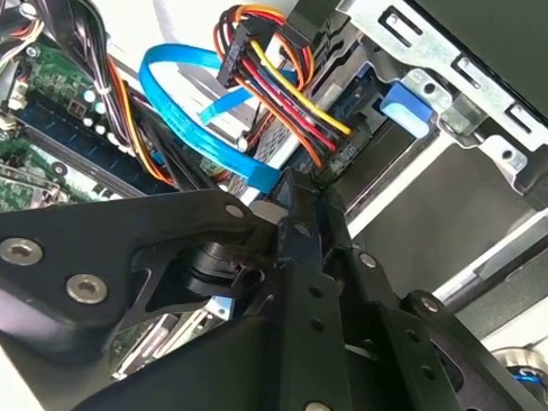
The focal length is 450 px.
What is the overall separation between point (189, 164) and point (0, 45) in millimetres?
148

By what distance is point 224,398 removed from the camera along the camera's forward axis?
0.216 ft

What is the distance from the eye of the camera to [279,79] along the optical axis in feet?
0.50

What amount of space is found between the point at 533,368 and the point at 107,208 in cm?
44.0

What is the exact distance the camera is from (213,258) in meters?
0.11

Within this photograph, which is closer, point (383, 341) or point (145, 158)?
point (383, 341)

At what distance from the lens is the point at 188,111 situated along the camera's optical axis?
0.32m

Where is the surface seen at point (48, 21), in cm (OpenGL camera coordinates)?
(-9.4, 7.7, -18.9)

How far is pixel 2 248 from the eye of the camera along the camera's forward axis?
2.74 inches

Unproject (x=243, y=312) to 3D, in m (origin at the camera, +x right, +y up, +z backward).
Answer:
(-0.007, -0.026, -0.106)

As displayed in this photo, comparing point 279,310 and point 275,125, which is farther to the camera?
point 275,125

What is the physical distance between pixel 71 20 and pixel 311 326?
0.571ft

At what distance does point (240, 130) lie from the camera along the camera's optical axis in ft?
1.05

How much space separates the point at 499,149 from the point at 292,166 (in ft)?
0.23

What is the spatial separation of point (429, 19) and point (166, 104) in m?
0.09

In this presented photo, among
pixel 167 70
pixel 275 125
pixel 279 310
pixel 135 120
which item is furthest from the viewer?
pixel 167 70

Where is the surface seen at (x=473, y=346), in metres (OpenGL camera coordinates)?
(0.048, -0.034, -0.105)

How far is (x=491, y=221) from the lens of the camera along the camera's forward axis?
0.17 meters

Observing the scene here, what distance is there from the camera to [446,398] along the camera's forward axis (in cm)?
7.7

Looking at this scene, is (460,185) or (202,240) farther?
(460,185)

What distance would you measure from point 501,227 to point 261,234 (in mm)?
99

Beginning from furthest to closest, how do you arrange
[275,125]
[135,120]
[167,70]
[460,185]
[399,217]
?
[167,70]
[399,217]
[135,120]
[460,185]
[275,125]

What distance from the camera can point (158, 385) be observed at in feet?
0.21
